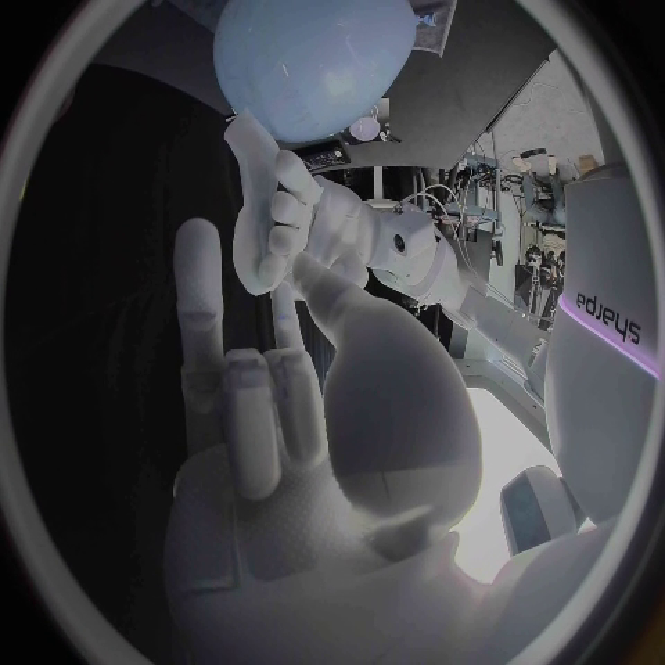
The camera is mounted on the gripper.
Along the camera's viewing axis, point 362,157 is 51.5 cm out.
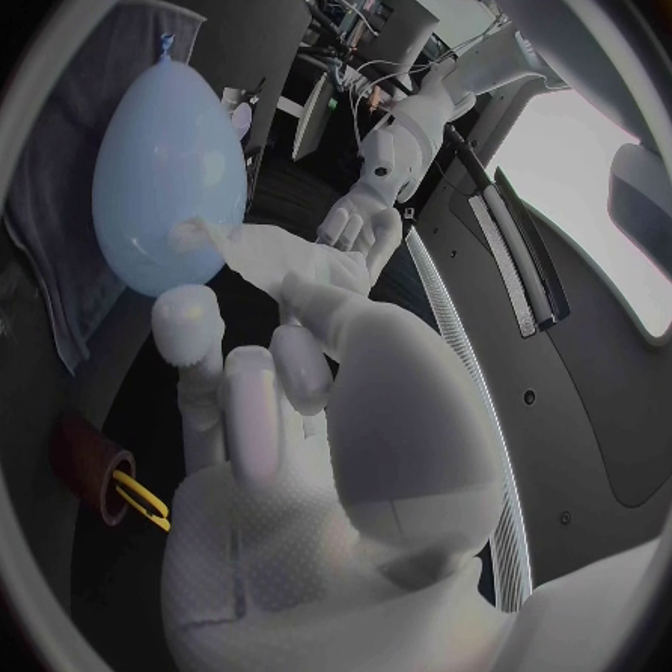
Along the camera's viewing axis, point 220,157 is 14.5 cm out.
